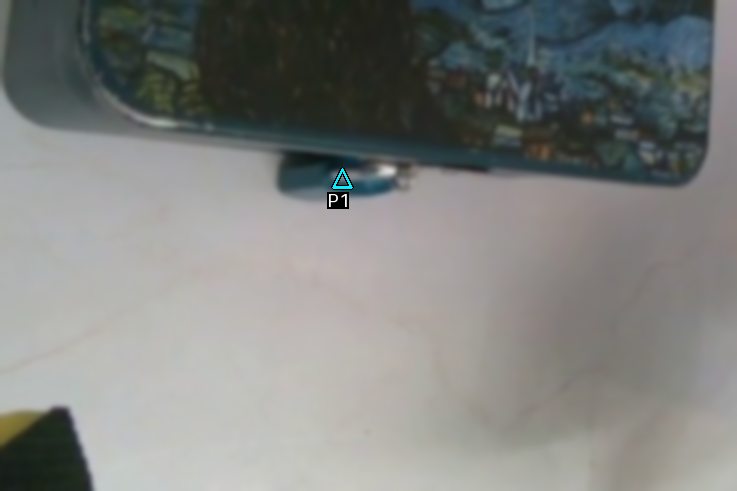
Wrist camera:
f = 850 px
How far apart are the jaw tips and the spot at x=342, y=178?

13.6 cm

